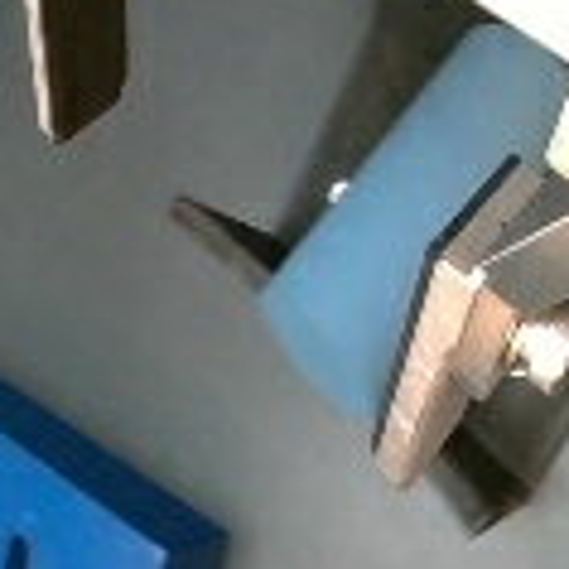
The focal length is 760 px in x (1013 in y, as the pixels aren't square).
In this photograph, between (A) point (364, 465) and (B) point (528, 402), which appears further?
(A) point (364, 465)

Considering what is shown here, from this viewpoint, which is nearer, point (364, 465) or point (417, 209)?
point (417, 209)

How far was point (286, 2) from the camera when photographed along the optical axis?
12.59 inches

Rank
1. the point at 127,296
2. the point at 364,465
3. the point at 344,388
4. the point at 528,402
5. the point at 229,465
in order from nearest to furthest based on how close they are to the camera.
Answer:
the point at 344,388, the point at 528,402, the point at 364,465, the point at 229,465, the point at 127,296

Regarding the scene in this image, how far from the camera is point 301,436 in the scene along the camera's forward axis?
0.301 m

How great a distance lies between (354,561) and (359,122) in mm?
124

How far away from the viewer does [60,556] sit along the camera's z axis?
286 mm

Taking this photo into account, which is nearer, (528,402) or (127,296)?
(528,402)

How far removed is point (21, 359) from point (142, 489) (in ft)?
0.321

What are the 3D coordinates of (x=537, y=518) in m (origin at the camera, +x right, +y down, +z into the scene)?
(0.085, 0.060, 0.262)

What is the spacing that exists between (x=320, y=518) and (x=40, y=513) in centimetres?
11.2

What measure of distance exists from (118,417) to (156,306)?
0.141ft

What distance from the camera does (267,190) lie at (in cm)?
31.6

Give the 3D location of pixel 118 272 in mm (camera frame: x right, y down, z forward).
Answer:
(-77, -4, 346)

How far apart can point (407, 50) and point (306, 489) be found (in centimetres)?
12.8

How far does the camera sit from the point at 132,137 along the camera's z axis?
348 millimetres

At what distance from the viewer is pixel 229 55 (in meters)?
0.329

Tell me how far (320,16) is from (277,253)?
0.255 feet

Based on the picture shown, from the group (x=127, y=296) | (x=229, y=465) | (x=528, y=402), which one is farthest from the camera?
(x=127, y=296)

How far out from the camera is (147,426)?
0.332 metres

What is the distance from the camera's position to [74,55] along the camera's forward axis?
0.452 feet

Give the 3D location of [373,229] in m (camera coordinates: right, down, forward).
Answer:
(0.024, -0.011, 0.218)

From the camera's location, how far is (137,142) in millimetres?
347
